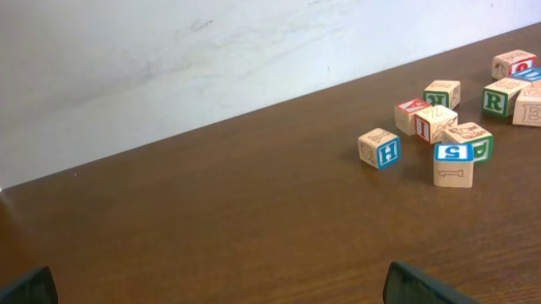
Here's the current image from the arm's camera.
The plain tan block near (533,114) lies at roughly 0.339 m from the camera.
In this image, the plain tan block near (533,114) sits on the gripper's right.
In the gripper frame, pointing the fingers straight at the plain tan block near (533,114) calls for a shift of 0.318 m to the right and 0.032 m down.
